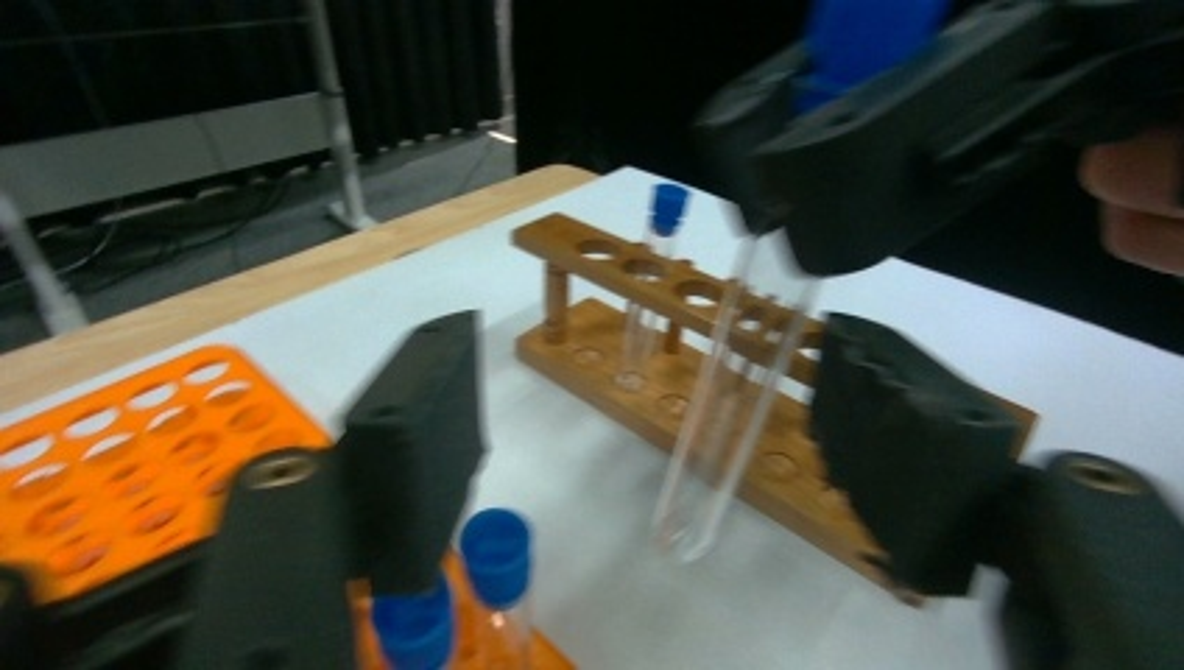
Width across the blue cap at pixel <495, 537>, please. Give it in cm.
1.3 cm
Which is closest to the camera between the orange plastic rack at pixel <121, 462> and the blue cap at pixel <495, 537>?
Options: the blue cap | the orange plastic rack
the blue cap
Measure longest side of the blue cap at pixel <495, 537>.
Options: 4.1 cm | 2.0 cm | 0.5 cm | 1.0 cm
2.0 cm
